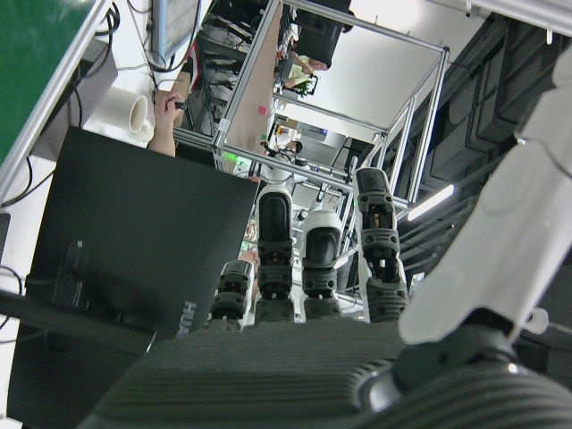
What depth does the camera see the point at (339,326) at? Use a full sentence.
The camera sees the point at (339,326) at a depth of 100 millimeters.

Which object has the greater depth, the point at (206,243) or the point at (25,49)? Use a full sentence.
Between the point at (206,243) and the point at (25,49), the one lying at greater depth is the point at (206,243).

Between the point at (383,331) and the point at (547,273), which is further from where the shot was taken? Use a full sentence.
Depth comparison of the point at (547,273) and the point at (383,331): the farther is the point at (383,331).

What is the depth value of the point at (179,347)? Use a full sentence.
The distance from the camera to the point at (179,347) is 90 millimeters.

Depth to the point at (506,188), please. Use a full sentence.
As far as I can tell, the point at (506,188) is 73 millimeters from the camera.

